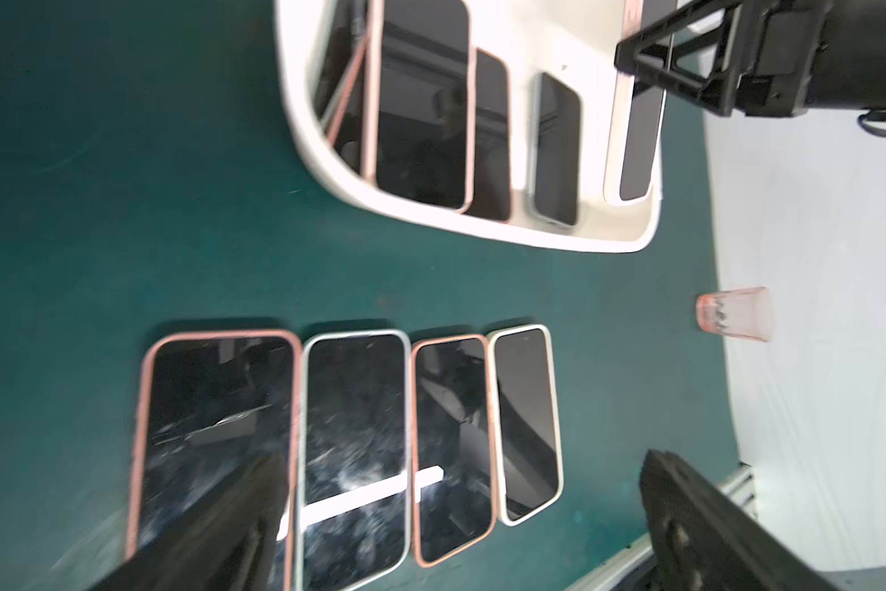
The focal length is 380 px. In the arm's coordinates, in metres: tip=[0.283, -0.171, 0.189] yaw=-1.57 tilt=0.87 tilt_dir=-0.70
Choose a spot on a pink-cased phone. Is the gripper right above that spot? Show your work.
Pink-cased phone: pixel (641, 106)
Spot straight below the gripper: (294, 386)
Error right in the image ~ 0.183 m
Error up in the image ~ 0.173 m
Image right, in the arm's axes = (cos(yaw), sin(yaw)) = (cos(-1.57), sin(-1.57)) = (0.001, -1.000)
Image up, in the arm's axes = (-sin(yaw), cos(yaw)) = (1.000, 0.001)
Move = error right * image right + error up * image up = 0.183 * (0.001, -1.000) + 0.173 * (1.000, 0.001) = (0.173, -0.183) m
Target = tip + move = (0.283, -0.171) + (0.173, -0.183) = (0.456, -0.354) m
Distance to move = sqrt(0.173**2 + (-0.183)**2) = 0.252 m
Lined up (within 0.02 m)? 0.252 >= 0.02, so no
